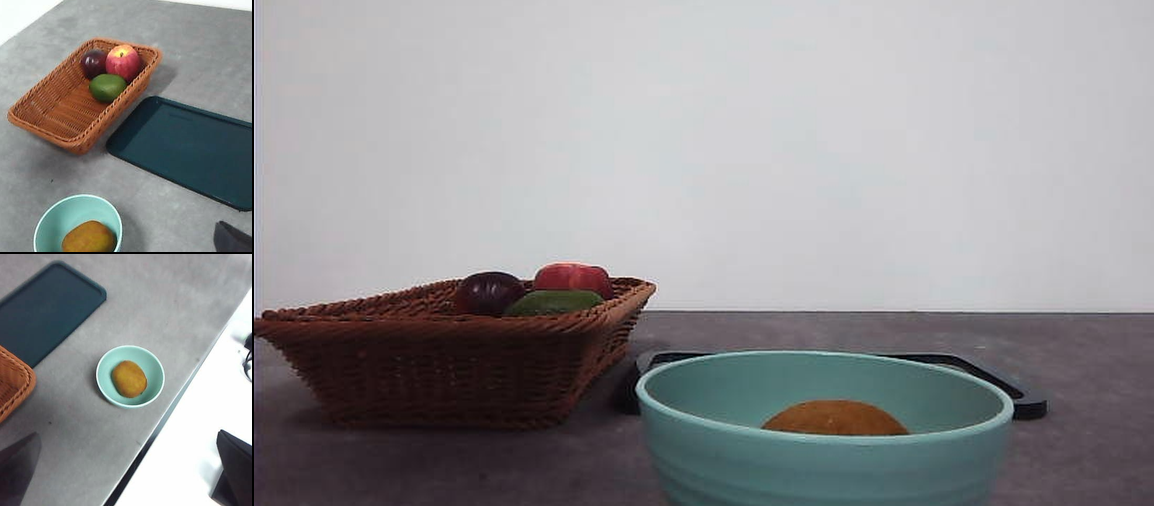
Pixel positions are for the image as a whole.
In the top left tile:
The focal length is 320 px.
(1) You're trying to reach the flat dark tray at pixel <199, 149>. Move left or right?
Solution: right
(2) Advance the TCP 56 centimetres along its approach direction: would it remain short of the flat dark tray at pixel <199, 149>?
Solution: nope
